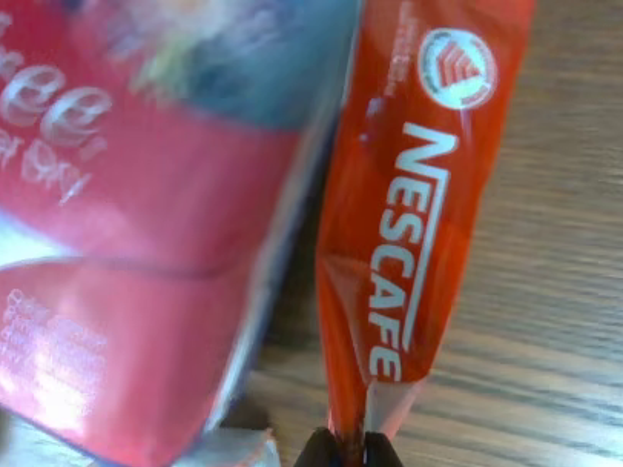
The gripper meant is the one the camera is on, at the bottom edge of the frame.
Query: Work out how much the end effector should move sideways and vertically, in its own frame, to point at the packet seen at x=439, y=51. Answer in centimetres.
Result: 2.1 cm right; 7.0 cm up
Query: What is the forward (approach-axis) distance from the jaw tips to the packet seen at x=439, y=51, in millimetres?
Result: 52 mm
